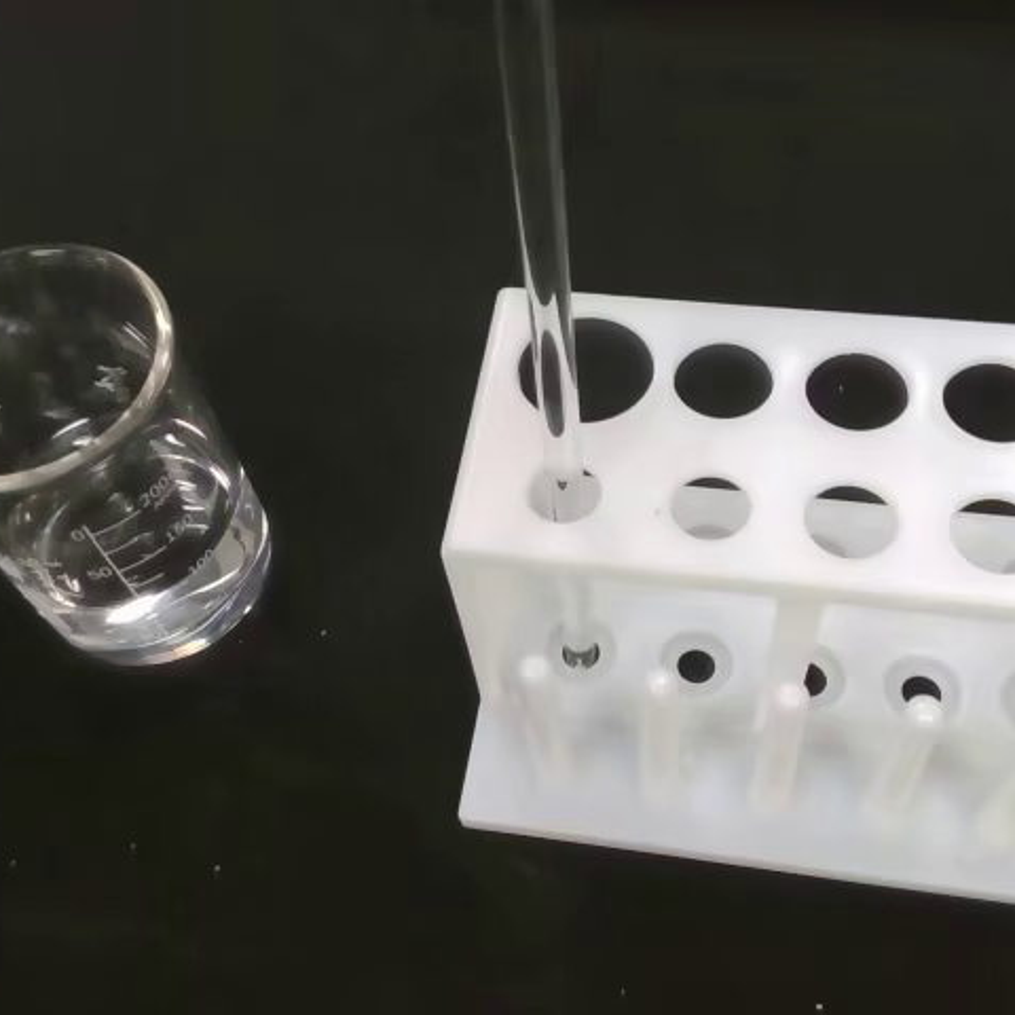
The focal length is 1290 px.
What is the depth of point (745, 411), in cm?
30.4
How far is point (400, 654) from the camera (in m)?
0.349
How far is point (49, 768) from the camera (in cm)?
33.7
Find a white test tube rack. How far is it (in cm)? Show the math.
Location: (739, 787)
Edge pixels: (822, 873), (862, 316)
Apparent span = √((862 - 822)² + (873 - 316)²) = 558 px
Actual span ≈ 13.2 cm
Distance = focal length × actual span / apparent span = 1290 × 13.2 / 558 = 30.5 cm
